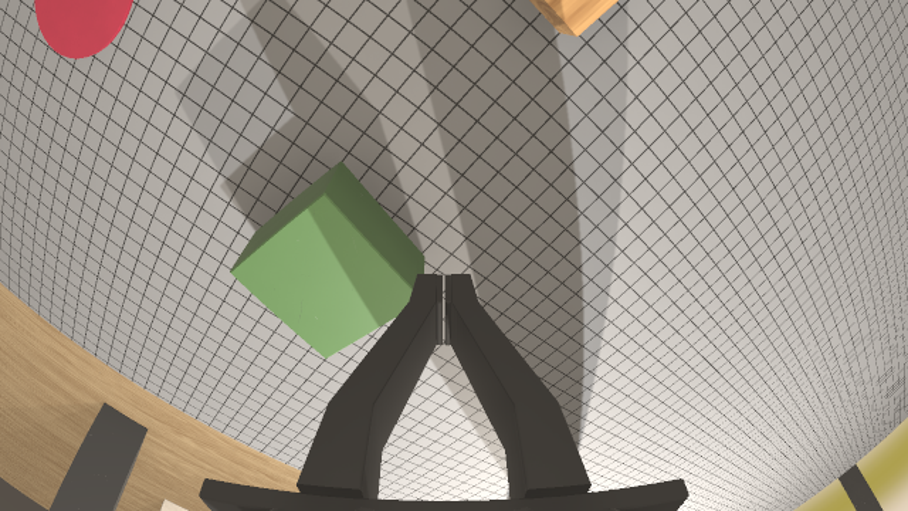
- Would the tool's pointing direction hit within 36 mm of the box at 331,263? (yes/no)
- no
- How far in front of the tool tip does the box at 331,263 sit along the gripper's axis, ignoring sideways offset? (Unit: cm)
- It's 5.9 cm.
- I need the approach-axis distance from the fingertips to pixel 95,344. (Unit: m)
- Estimated 0.096 m.
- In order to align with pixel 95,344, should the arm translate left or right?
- It's left for pixel 95,344.
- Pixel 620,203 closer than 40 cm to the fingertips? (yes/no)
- yes
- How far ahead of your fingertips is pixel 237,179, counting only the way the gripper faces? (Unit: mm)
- 106 mm ahead.
